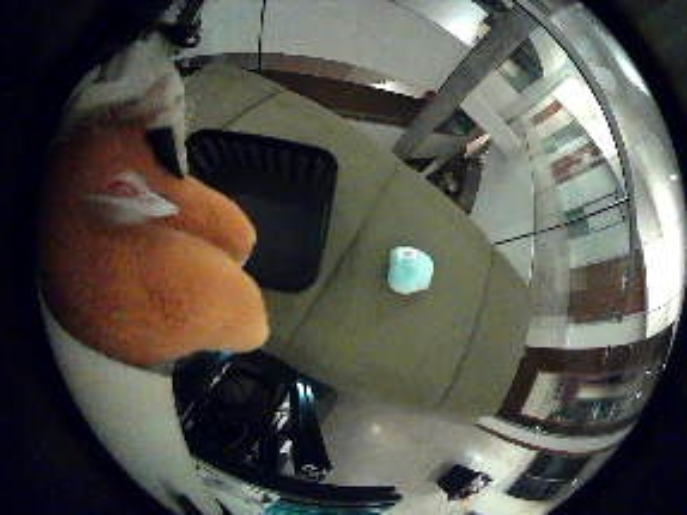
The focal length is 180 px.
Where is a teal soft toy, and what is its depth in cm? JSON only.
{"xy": [410, 267], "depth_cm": 41.0}
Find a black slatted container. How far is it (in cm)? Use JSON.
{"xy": [281, 180], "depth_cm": 44.5}
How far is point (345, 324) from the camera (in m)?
0.435
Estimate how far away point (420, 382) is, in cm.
45.9
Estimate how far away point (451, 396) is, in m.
0.477
